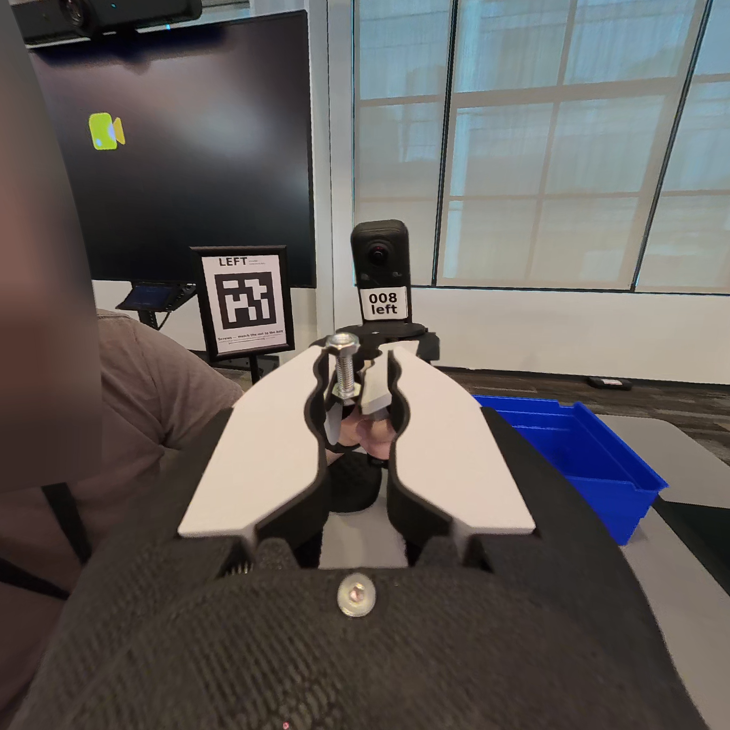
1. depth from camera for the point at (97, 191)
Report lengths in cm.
Approximately 152.8 cm.
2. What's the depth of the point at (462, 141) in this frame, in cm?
Approximately 252.0 cm.
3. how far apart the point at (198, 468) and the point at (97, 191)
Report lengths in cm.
Approximately 207.8 cm.
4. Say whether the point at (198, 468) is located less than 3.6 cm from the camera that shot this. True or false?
False.
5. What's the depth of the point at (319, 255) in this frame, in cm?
Approximately 261.2 cm.
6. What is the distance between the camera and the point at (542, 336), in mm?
Approximately 2798 mm.
